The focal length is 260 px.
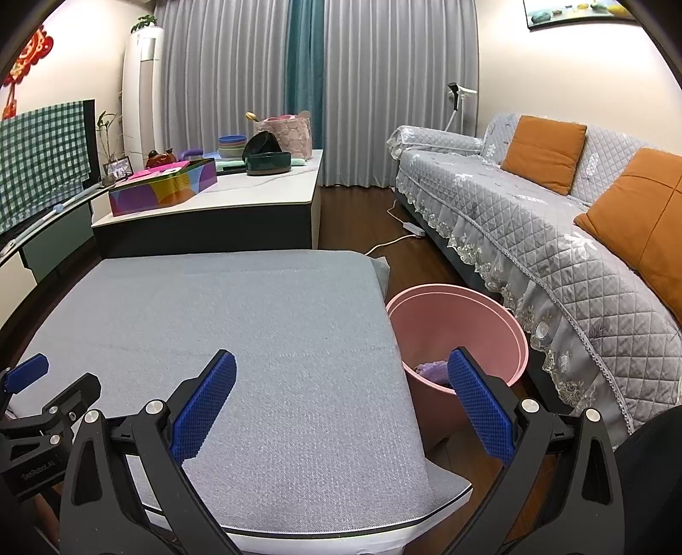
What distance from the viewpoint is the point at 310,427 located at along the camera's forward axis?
0.714 feet

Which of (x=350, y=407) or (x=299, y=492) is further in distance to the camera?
(x=350, y=407)

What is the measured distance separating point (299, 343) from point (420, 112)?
237.3 cm

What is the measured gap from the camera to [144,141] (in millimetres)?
1427

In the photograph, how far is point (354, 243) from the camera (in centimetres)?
128.6

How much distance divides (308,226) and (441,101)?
7.394ft

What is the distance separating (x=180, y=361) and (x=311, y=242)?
33.3 centimetres

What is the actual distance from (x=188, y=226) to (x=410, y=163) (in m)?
1.34

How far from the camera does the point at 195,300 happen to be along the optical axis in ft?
1.22

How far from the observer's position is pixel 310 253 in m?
0.50

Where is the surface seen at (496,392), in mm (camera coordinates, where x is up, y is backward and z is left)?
(-38, -72, -53)

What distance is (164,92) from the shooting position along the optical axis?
1512 millimetres

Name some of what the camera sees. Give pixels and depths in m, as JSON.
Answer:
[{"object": "pink bin", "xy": [458, 337], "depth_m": 0.497}, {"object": "grey tabletop", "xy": [238, 323], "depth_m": 0.334}, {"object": "sofa", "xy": [555, 238], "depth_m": 0.433}]

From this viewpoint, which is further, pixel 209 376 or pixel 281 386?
pixel 281 386

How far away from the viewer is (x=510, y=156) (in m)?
1.15

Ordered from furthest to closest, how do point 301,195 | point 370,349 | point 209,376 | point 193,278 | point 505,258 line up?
1. point 505,258
2. point 301,195
3. point 193,278
4. point 370,349
5. point 209,376

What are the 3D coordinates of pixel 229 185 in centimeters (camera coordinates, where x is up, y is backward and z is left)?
(24.5, -60.7, 28.8)

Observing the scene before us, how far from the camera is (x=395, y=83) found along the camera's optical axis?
1.77m
